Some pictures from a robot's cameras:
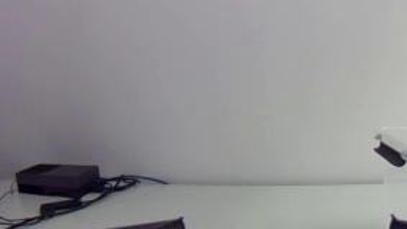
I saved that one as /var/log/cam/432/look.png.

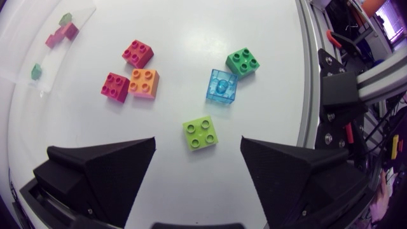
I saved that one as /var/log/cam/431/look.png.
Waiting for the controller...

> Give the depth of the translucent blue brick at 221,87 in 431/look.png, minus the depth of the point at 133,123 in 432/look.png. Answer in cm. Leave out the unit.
-71.0
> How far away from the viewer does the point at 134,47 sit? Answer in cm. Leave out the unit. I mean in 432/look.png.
84.5
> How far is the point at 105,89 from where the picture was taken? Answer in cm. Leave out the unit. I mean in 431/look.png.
16.1
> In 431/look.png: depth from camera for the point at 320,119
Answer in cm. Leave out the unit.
13.3
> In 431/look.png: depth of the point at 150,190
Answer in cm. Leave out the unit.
15.3
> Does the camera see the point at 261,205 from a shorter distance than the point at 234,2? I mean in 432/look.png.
Yes.
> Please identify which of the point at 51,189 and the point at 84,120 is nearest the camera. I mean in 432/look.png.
point at 51,189
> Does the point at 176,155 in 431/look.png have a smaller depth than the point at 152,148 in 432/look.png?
Yes.
